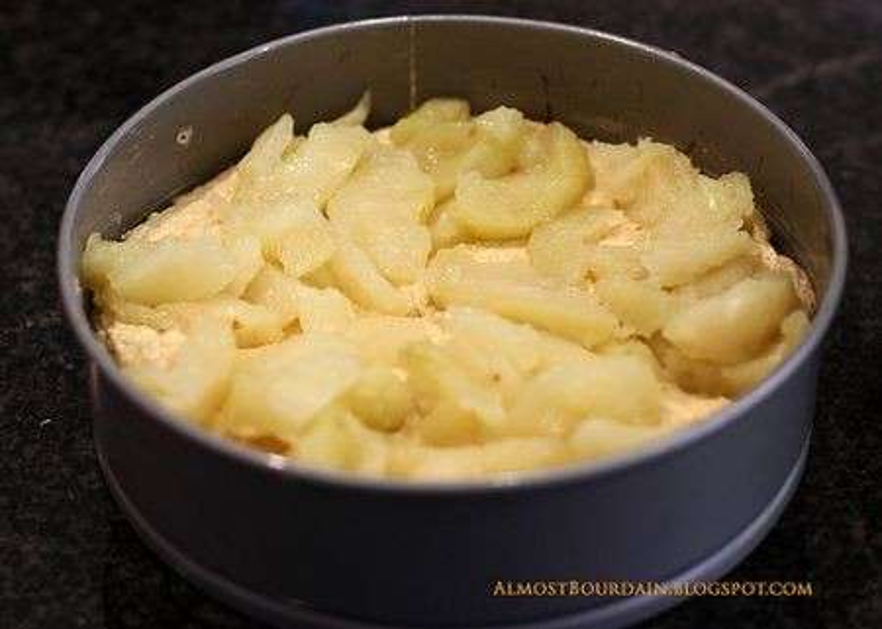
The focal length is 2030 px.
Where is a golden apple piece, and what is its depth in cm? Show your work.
Pixel: (518, 294)
Endpoints: (430, 265), (614, 328)
Size in pixels = sqrt((614 - 430)^2 + (328 - 265)^2) = 194 px
True size ≈ 5.6 cm
Depth = focal length * true size / size in pixels = 2030 * 5.6 / 194 = 58.6 cm
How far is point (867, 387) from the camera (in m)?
0.633
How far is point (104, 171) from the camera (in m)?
0.613
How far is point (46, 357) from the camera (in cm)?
64.7
